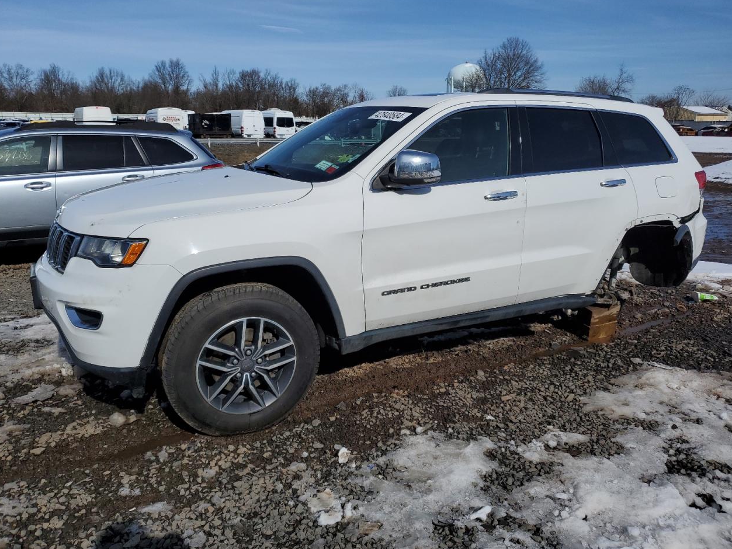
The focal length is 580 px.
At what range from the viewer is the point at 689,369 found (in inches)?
172

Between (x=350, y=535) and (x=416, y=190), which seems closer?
(x=350, y=535)

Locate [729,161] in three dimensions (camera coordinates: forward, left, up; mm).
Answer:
(23355, -14566, 4532)

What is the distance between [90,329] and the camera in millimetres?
2997

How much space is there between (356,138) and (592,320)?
2.53 meters

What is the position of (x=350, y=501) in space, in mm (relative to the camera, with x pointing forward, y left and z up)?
(2802, 73, -1091)

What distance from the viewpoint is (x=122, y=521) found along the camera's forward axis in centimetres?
267

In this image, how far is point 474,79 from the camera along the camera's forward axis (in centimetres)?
5487

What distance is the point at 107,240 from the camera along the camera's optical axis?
299 centimetres

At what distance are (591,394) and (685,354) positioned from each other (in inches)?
48.7

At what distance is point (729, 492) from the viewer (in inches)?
113

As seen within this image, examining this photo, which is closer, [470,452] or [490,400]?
[470,452]

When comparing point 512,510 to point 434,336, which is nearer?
point 512,510

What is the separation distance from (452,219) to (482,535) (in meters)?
1.85

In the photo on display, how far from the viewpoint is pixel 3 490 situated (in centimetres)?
287

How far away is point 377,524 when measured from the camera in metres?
2.65

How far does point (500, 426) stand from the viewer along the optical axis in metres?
3.52

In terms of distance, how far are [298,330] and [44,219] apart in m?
5.09

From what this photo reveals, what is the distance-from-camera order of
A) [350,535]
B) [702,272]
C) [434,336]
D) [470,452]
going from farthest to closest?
1. [702,272]
2. [434,336]
3. [470,452]
4. [350,535]

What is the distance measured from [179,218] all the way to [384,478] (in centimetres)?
170

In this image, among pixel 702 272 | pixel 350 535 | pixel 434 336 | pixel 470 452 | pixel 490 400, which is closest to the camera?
pixel 350 535

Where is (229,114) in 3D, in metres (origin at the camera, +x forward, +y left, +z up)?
(49.82, 11.62, 13.70)

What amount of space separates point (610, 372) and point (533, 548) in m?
2.19
